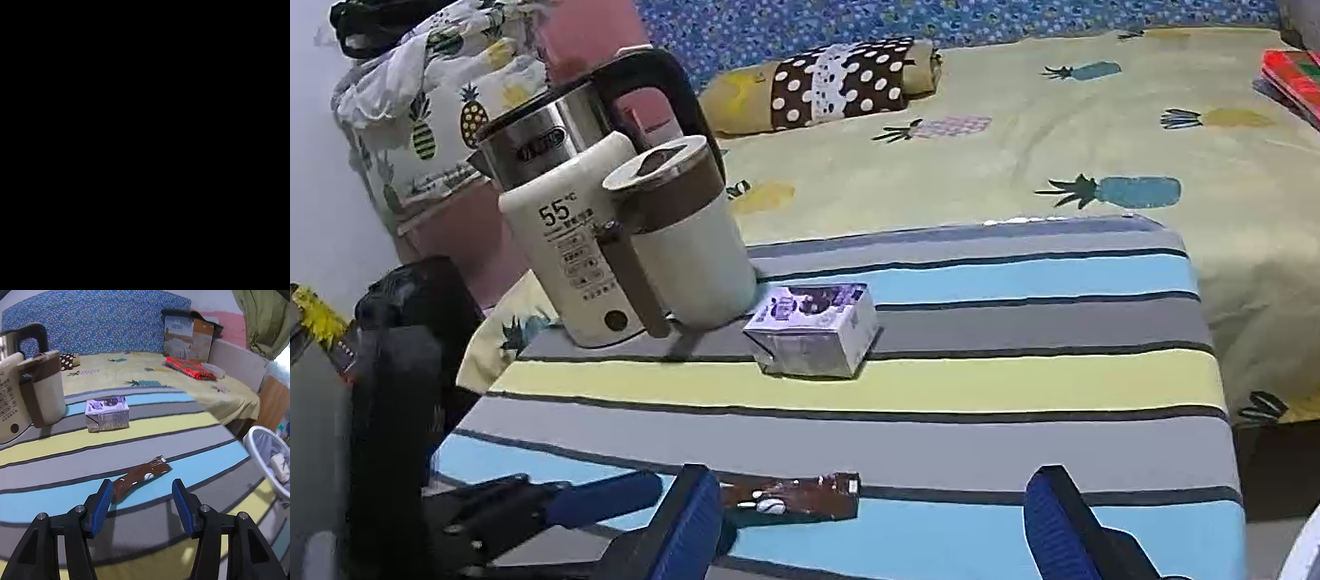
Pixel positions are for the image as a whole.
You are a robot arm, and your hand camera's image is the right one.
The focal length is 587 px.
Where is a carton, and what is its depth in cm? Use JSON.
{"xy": [814, 329], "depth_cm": 33.8}
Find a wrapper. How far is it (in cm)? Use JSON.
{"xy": [793, 495], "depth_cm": 27.9}
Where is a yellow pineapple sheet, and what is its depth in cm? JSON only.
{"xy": [1263, 234], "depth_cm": 46.1}
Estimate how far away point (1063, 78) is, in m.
0.99
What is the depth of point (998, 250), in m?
0.42
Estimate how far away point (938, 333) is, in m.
0.36
